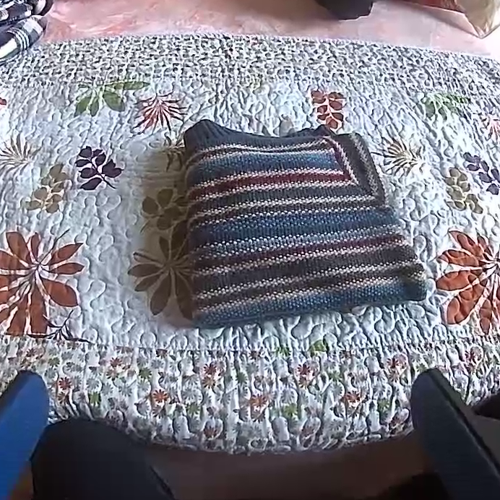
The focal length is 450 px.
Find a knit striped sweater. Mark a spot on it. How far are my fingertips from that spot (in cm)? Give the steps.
Where the fingertips would meet: pixel (228, 369), depth ≈ 13.1 cm
Knit striped sweater: pixel (292, 227), depth ≈ 49.3 cm
Ahead = object depth − fingertip depth = 49.3 − 13.1 = 36.2 cm
Right of the fingertips ≈ 7.1 cm
Down from the fingertips ≈ -6.4 cm
Straight-line distance = √(ahead² + right² + down²) = √(36.2² + 7.1² + (-6.4)²) = 37.4 cm
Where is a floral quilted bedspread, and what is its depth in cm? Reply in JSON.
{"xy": [0, 224], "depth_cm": 56.3}
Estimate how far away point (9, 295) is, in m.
0.508
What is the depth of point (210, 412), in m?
0.432
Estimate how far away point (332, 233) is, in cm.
49.4
